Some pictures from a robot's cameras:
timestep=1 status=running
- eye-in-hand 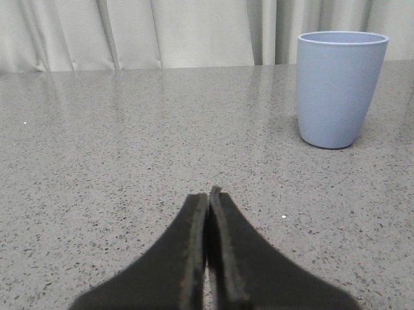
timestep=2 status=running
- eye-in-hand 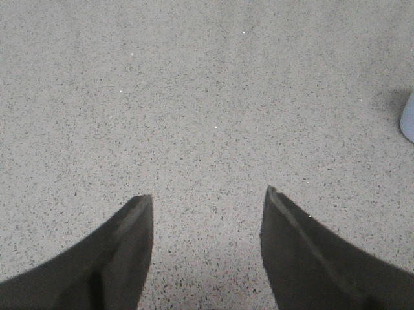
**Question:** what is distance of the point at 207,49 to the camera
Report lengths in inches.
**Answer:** 18.6 inches

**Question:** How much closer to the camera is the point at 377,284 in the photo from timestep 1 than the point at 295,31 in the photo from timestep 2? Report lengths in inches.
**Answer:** 12.8 inches

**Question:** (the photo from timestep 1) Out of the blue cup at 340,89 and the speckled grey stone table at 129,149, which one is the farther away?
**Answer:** the speckled grey stone table

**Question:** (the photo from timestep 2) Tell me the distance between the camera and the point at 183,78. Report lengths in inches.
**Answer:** 17.1 inches

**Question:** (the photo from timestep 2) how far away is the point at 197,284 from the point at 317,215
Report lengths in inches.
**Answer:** 5.3 inches

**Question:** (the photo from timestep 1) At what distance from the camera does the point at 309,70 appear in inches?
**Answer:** 11.5 inches

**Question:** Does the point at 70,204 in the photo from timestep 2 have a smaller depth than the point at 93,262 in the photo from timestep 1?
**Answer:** no

